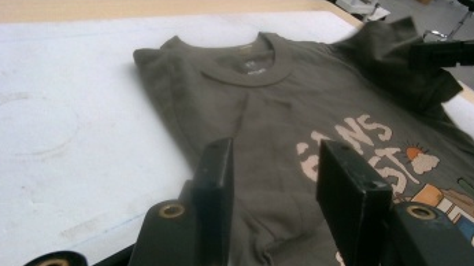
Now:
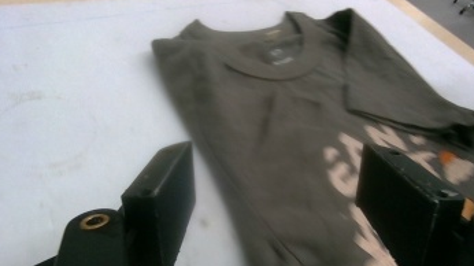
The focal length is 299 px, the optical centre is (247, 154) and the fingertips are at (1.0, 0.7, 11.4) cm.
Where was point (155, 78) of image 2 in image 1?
[136, 84]
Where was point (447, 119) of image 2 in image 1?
[412, 121]
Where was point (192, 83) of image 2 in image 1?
[170, 84]
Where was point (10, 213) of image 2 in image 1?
out of view
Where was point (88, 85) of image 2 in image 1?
[73, 88]
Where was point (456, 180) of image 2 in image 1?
[421, 171]
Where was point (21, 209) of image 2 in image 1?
[3, 190]
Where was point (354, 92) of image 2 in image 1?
[323, 97]
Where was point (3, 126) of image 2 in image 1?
out of view
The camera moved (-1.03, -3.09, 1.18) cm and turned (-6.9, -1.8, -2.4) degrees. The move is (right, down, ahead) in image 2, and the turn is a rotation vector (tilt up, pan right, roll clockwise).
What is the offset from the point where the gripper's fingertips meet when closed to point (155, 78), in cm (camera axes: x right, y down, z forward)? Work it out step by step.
In image 1: (136, 84)
Lens distortion: small
Corrected for the turn = (136, 84) rotated by (6.9, 1.8, 2.4) degrees = (147, 41)
Parallax in y = 41 - 78 = -37 px
Pixels from centre = 41 - 154 = -113 px
Depth = (focal length · move down - pixels from centre · move ahead) / parallax = (299 · (-3.09) - (-113) · 1.18) / (-37) = (-923.91 - (-133.34)) / (-37) = -790.57 / (-37) = 21.4 cm
Right of the camera = (x - centre x) · depth / focal length = (155 - 247) · 21.4 / 299 = -6.6 cm
Down from the camera = (y - centre y) · depth / focal length = (78 - 154) · 21.4 / 299 = -5.4 cm
Offset = (right, down, depth) - fingertips = (-6.6, -5.4, 21.4) - (1.0, 0.7, 11.4) = (-7.6, -6.1, 10.0) cm
Between the fingers? no
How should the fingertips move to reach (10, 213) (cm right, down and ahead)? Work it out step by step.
In image 1: out of view, so can't triangulate
Estimated depth ≈ 13.5 cm
Right of the camera = (x - centre x) · depth / focal length = (10 - 247) · 13.5 / 299 = -10.7 cm
Down from the camera = (y - centre y) · depth / focal length = (213 - 154) · 13.5 / 299 = 2.7 cm
Offset = (right, down, depth) - fingertips = (-10.7, 2.7, 13.5) - (1.0, 0.7, 11.4) = (-11.7, 2.0, 2.1) cm
Between the fingers? no
